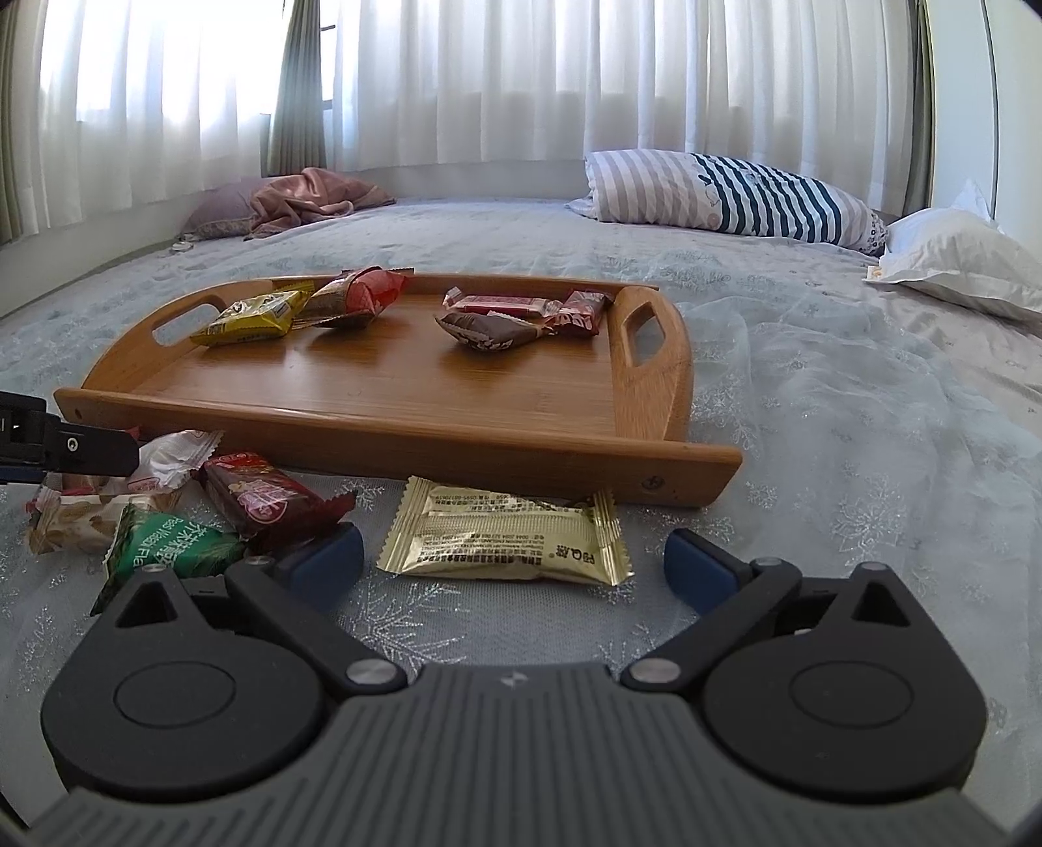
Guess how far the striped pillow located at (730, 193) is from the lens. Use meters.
1.077 meters
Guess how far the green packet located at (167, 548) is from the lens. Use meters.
0.106 meters
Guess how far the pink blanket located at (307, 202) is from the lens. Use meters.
1.068 meters
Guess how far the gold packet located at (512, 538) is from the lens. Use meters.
0.142 meters
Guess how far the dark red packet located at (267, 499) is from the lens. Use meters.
0.129 meters
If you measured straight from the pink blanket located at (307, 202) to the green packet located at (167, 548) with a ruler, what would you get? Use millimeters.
1202 millimeters
